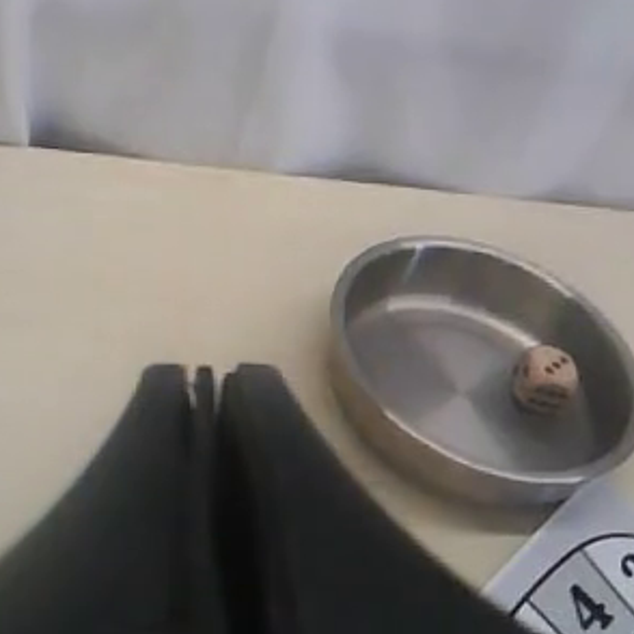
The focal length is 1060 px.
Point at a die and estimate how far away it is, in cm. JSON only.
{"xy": [544, 384], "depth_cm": 60.3}
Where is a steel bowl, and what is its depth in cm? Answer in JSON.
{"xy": [434, 315], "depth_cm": 66.3}
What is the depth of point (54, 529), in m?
0.080
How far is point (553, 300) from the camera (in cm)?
64.6
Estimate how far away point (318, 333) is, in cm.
63.6
